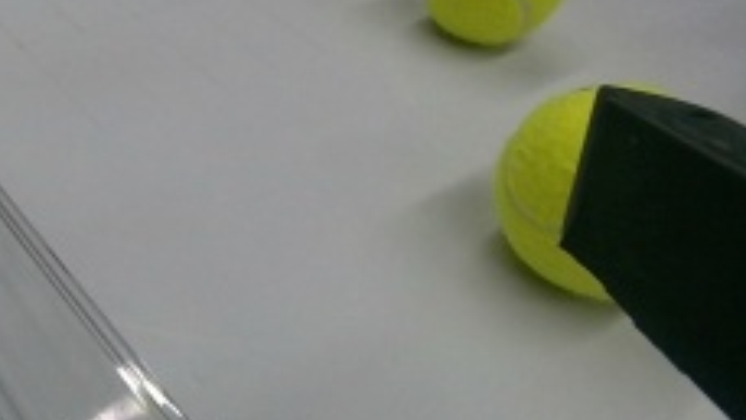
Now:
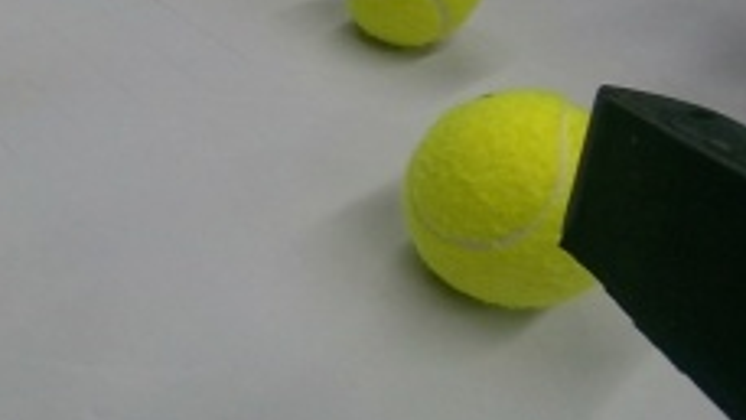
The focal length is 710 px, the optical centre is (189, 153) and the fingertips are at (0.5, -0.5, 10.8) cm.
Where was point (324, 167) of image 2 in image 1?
[406, 158]
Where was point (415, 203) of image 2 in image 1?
[509, 192]
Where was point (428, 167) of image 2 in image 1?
[526, 157]
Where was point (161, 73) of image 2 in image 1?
[241, 60]
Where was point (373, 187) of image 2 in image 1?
[457, 178]
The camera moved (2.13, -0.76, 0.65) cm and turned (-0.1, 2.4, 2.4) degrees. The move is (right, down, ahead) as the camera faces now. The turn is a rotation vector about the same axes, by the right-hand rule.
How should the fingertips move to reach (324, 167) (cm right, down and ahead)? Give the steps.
Match in image 1: (406, 158)
Lens distortion: small
Without the rotation = (406, 158) rotated by (0.1, -2.4, -2.4) degrees = (374, 148)
Parallax in x = 374 - 324 = 50 px
Pixels from centre = 374 - 189 = 185 px
Depth = (focal length * move right - pixels from centre * move ahead) / parallax = (710 * 2.13 - 185 * 0.65) / 50 = (1512.3 - 120.25) / 50 = 1392.05 / 50 = 27.8 cm
Right of the camera = (x - centre x) * depth / focal length = (324 - 189) * 27.8 / 710 = 5.3 cm
Down from the camera = (y - centre y) * depth / focal length = (167 - 153) * 27.8 / 710 = 0.5 cm
From the fingertips = (right, down, depth) - fingertips = (5.3, 0.5, 27.8) - (0.5, -0.5, 10.8) = (4.8, 1.0, 17.0) cm
Between the fingers? no
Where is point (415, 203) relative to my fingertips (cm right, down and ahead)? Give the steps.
Match in image 1: (509, 192)
Lens distortion: small
Without the rotation = (509, 192) rotated by (0.1, -2.4, -2.4) degrees = (475, 177)
Parallax in x = 475 - 415 = 60 px
Pixels from centre = 475 - 189 = 286 px
Depth = (focal length * move right - pixels from centre * move ahead) / parallax = (710 * 2.13 - 286 * 0.65) / 60 = (1512.3 - 185.9) / 60 = 1326.4 / 60 = 22.1 cm
Right of the camera = (x - centre x) * depth / focal length = (415 - 189) * 22.1 / 710 = 7.0 cm
Down from the camera = (y - centre y) * depth / focal length = (203 - 153) * 22.1 / 710 = 1.6 cm
From the fingertips = (right, down, depth) - fingertips = (7.0, 1.6, 22.1) - (0.5, -0.5, 10.8) = (6.5, 2.1, 11.3) cm
Between the fingers? no
